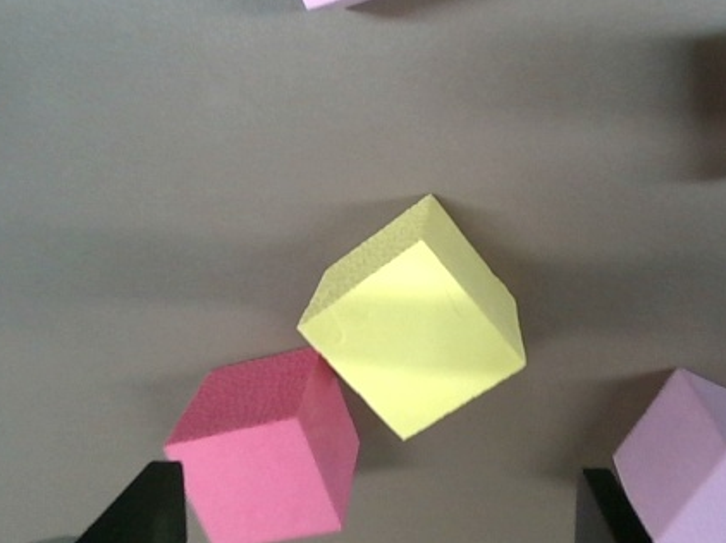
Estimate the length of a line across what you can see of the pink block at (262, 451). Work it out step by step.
Actual size ≈ 8.2 cm
Opposite edges: (242, 362), (283, 538)
Size in the image = √((283 - 242)² + (538 - 362)²) = 181 px
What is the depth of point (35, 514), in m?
0.367
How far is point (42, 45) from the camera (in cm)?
27.5
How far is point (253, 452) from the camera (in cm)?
27.3
